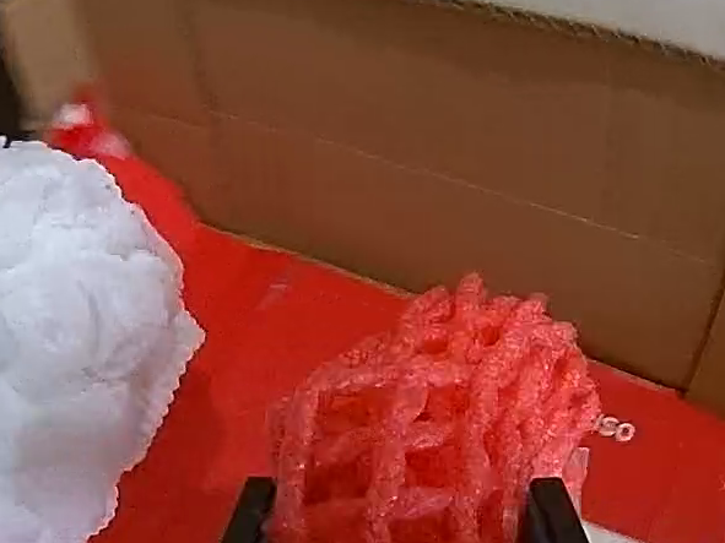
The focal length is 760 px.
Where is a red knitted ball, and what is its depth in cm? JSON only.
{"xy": [407, 452], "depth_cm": 10.1}
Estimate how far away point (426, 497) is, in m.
0.097
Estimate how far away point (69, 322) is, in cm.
11.2
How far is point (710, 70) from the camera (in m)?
0.183
